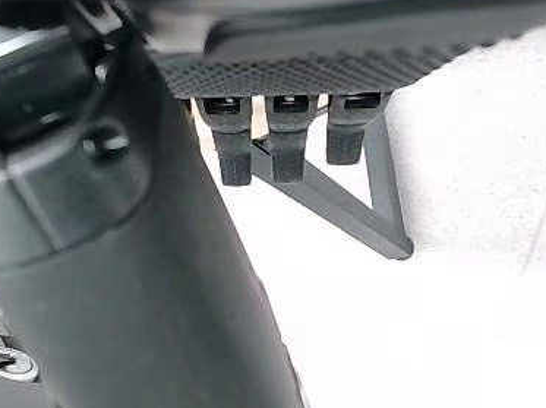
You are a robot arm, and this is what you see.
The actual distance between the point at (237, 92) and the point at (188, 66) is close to 0.7 inches.
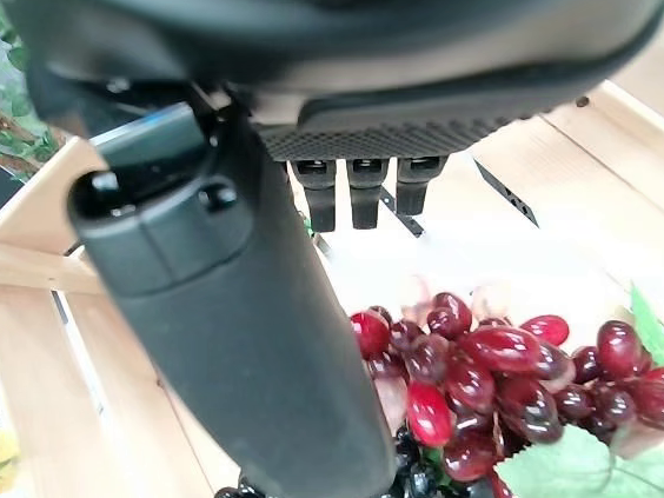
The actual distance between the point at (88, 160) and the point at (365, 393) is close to 10.0 inches.
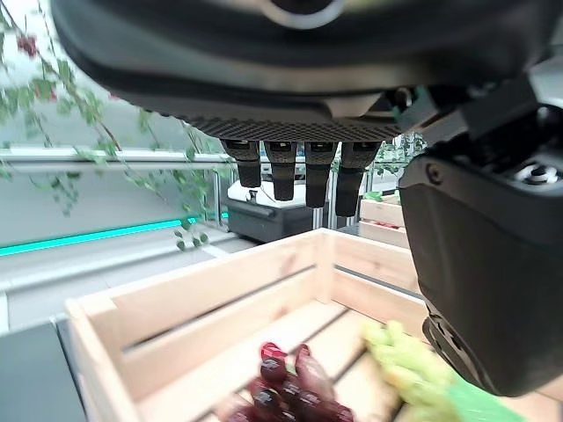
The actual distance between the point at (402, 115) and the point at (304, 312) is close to 16.1 inches.
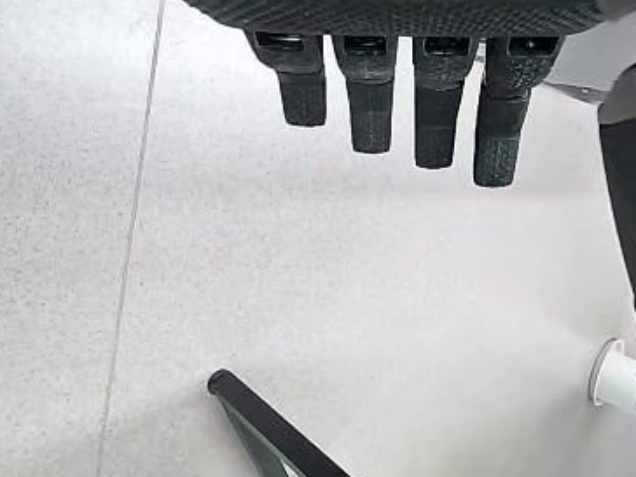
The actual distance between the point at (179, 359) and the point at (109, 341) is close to 3.6 inches.
